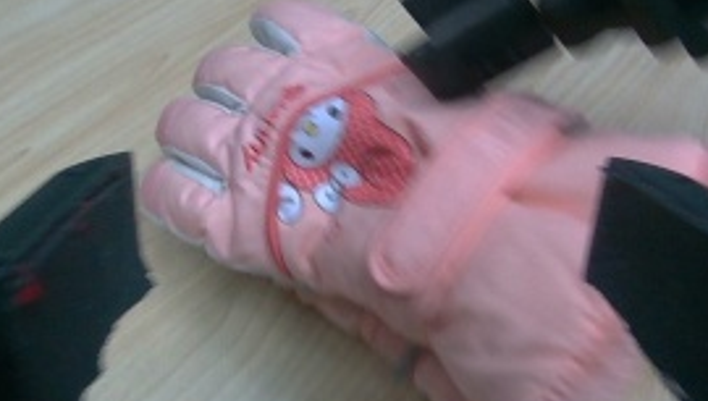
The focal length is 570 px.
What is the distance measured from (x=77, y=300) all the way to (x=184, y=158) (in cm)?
13.9

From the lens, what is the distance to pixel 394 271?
0.492ft

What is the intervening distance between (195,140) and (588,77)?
0.221 metres

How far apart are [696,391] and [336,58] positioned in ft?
0.462

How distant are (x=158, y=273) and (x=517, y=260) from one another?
16.0cm

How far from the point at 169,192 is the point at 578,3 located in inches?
5.82

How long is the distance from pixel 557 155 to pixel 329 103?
67 millimetres

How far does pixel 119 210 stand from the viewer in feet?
0.282

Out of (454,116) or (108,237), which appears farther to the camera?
(454,116)

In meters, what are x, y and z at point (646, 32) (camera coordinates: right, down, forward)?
(0.062, -0.036, 0.124)

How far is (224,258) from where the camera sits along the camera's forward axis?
0.197 meters

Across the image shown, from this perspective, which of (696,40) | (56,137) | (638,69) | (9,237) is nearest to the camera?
(9,237)

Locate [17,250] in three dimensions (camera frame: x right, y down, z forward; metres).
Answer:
(-0.040, 0.006, 0.065)

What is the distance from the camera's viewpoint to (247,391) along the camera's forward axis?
0.211 meters

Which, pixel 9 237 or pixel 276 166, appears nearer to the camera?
pixel 9 237

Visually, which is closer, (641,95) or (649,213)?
(649,213)

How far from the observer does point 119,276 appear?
8.6 centimetres

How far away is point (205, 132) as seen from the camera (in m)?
0.202

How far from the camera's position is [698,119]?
29.6 cm

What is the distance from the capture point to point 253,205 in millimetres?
186

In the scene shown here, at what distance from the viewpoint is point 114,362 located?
8.55 inches

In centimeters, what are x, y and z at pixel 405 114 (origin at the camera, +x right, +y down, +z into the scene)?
(1.4, -2.5, 16.5)

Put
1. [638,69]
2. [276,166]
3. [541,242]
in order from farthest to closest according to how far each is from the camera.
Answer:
[638,69], [276,166], [541,242]
